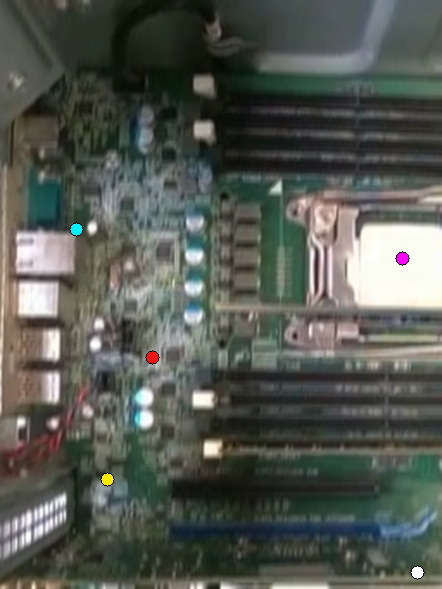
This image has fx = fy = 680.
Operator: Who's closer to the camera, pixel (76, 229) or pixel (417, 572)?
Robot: Pixel (417, 572)
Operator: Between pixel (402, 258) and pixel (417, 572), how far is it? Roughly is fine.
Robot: 14 cm
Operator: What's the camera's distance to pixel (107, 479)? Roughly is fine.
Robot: 30 cm
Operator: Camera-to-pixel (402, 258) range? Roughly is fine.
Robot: 30 cm
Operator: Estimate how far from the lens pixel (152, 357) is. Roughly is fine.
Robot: 30 cm
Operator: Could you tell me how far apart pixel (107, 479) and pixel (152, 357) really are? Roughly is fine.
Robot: 6 cm
